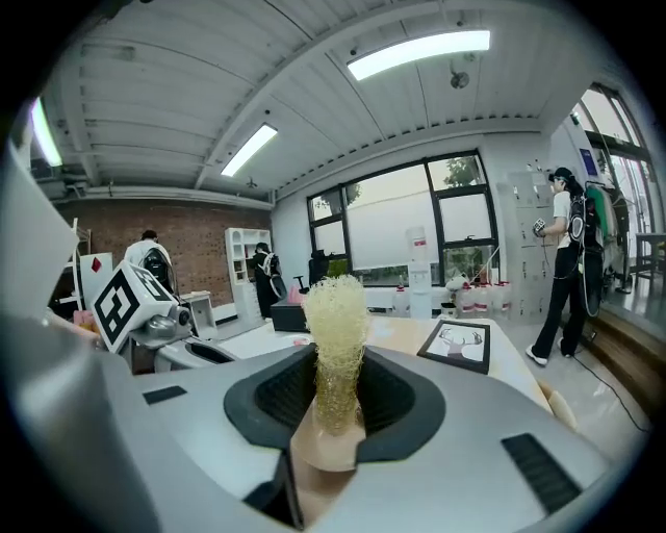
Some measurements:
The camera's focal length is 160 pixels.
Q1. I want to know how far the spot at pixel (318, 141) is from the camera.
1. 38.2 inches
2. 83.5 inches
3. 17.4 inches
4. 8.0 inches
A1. 2.

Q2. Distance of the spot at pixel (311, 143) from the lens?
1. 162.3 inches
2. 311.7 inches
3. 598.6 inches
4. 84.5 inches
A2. 4.

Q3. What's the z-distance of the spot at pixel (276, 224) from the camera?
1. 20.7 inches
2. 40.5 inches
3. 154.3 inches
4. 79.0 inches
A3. 3.

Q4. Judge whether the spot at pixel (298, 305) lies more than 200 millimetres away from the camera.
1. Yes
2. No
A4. 1.

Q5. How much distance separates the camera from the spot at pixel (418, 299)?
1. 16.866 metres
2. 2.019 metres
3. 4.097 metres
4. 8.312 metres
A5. 2.

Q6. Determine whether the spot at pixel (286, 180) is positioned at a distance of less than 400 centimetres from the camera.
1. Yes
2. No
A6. 1.

